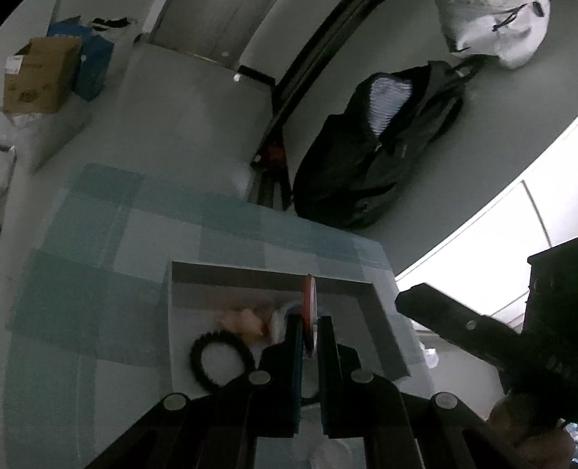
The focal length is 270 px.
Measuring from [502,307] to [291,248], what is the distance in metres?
1.045

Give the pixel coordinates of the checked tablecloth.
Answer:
(101, 292)

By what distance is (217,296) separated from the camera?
0.193 m

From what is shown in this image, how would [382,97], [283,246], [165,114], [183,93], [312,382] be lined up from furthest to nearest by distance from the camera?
[183,93] → [165,114] → [382,97] → [283,246] → [312,382]

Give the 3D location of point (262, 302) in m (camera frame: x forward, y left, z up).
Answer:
(0.212, 0.022, -0.054)

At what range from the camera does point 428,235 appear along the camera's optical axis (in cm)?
46.8

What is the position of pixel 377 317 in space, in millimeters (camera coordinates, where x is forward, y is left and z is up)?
(228, -80, -74)

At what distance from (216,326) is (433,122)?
1.612 ft

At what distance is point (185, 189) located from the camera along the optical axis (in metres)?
0.284

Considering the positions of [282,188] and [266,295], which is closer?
[266,295]

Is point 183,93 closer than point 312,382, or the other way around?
point 312,382

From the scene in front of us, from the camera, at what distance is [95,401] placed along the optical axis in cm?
11.5

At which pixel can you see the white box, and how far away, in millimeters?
[378, 305], 230 millimeters

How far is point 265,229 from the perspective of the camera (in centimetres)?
31.1

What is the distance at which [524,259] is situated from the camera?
0.537 metres

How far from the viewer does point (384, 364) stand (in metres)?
0.207

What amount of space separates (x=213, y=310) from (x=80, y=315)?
0.107 metres

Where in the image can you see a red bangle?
(309, 310)

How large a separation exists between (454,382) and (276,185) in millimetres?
1237

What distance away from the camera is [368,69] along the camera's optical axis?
77.6 cm
